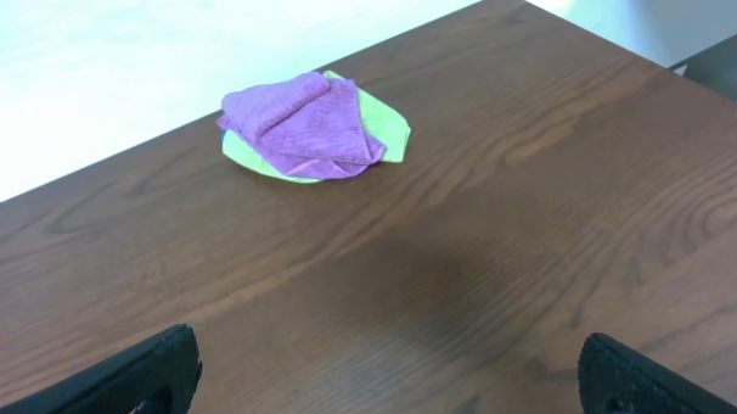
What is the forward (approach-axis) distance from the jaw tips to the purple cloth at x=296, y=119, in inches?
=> 15.2 inches
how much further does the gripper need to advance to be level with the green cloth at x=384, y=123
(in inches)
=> 16.4 inches
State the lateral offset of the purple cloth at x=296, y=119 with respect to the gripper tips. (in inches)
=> left 4.1 inches
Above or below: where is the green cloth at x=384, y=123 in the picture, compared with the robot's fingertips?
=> above
